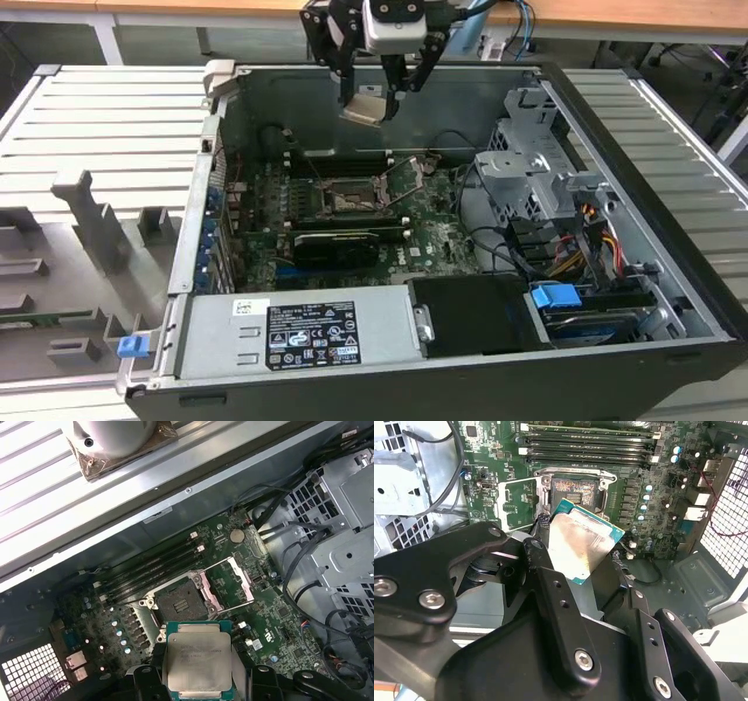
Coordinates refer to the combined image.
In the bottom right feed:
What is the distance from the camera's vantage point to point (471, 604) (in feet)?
0.873

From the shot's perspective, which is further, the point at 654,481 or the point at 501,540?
the point at 654,481

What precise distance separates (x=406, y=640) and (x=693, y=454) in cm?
31.8

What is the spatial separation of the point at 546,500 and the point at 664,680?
10.22 inches

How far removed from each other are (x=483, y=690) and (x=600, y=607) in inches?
3.52

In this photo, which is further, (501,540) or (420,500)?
(420,500)

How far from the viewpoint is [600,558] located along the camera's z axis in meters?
0.151

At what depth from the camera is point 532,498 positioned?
0.304 metres

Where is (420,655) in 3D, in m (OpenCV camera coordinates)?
(-0.034, 0.023, 0.056)

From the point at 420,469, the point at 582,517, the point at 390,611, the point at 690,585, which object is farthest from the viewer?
the point at 420,469

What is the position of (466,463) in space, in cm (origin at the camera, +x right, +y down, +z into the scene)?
(-11.4, -11.7, 28.0)

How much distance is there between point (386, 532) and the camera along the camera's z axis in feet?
0.828

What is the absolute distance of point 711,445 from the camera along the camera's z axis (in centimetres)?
26.1

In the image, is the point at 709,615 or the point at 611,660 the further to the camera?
the point at 709,615

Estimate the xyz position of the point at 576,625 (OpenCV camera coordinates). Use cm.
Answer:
(0.5, 2.0, 7.2)

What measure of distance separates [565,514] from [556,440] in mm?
167

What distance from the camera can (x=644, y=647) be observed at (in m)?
0.078

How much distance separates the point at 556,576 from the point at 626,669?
40mm

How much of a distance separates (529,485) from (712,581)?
24.1 centimetres

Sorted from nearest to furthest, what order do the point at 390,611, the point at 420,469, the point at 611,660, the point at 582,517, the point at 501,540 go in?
the point at 390,611 → the point at 611,660 → the point at 501,540 → the point at 582,517 → the point at 420,469

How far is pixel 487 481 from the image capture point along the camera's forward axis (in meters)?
0.284

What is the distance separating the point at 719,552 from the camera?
0.849 feet

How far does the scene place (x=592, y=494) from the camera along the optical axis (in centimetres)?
29.4
